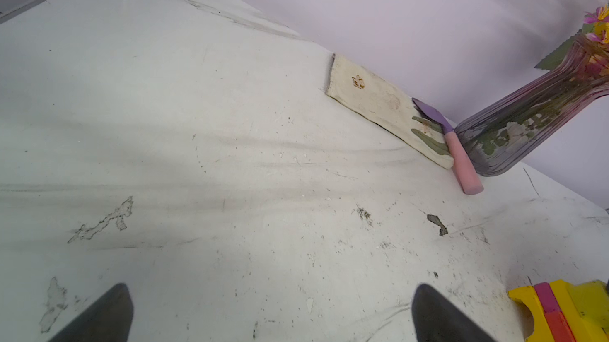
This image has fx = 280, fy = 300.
fingers to the pink block at (546, 296) forward along the gripper's pointing direction - 140 mm.
jaws-to-yellow arch block at (540, 341) translation - 287 mm right, 224 mm down, 114 mm forward.
the pink block at (546, 296) side-to-side offset from the fingertips - 303 mm right.
